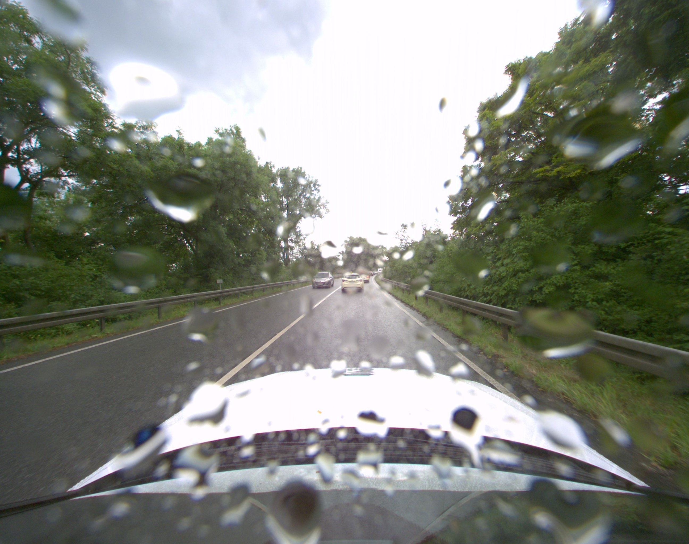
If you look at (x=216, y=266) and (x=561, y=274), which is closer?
(x=561, y=274)

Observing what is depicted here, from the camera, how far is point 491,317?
5510 millimetres

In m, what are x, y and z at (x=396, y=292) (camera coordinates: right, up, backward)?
(3.21, -1.48, -17.58)

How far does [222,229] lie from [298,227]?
128 feet

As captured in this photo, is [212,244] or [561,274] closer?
[561,274]

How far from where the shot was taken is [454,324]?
275 inches

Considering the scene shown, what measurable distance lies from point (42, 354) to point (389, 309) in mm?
9534

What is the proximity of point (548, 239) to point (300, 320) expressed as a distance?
742 cm

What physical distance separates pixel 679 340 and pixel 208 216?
62.7 feet

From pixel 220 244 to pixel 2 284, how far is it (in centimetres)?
898

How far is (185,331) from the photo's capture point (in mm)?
6968

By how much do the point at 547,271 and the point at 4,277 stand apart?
1376cm

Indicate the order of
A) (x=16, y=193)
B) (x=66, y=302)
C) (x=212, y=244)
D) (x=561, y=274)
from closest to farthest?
(x=561, y=274), (x=66, y=302), (x=16, y=193), (x=212, y=244)

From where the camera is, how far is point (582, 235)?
20.4ft

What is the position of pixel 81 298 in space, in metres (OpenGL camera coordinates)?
(-8.25, -0.87, -7.95)

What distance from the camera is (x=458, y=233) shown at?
1435 cm

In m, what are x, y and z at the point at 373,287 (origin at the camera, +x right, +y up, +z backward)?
(2.40, -1.68, -26.14)

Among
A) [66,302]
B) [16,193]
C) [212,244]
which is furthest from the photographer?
[212,244]

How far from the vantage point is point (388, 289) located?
66.1ft

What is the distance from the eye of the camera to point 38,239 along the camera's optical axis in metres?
10.1

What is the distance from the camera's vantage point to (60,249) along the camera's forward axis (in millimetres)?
10439

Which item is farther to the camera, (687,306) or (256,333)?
(256,333)

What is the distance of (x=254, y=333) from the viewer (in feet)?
22.2
